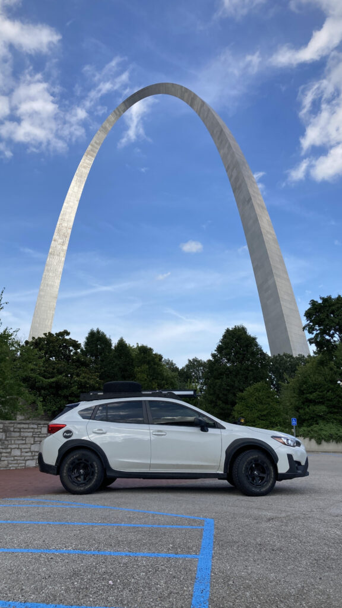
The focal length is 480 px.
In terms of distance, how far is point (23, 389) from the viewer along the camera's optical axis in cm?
1650

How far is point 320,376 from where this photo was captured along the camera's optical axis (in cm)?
3038

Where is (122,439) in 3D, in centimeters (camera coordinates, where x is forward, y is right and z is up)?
(765, -78, -217)

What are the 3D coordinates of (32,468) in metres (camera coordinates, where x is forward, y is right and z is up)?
(13.52, -3.91, -4.66)

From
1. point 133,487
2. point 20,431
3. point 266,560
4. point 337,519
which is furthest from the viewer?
point 20,431

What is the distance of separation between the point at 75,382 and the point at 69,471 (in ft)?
128

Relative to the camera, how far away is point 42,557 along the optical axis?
355cm

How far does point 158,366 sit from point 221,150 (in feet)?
101

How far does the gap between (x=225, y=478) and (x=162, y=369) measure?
5811cm

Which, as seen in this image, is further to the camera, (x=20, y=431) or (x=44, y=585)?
(x=20, y=431)

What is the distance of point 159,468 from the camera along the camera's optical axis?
24.8ft

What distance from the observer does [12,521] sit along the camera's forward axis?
5012 mm

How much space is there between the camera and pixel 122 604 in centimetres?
267

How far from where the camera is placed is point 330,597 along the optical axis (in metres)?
2.81

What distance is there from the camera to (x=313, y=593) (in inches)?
113

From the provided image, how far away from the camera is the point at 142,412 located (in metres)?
7.95

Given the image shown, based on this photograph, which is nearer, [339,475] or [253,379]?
[339,475]

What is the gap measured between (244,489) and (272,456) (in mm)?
655

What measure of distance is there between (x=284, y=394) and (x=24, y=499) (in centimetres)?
3008

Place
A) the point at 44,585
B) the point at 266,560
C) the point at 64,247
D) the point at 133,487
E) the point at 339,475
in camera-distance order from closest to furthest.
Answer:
the point at 44,585 < the point at 266,560 < the point at 133,487 < the point at 339,475 < the point at 64,247

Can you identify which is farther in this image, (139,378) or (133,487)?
(139,378)

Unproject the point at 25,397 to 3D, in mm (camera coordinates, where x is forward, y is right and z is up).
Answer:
(16312, -4978, -3194)

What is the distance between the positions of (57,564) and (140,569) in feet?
1.96
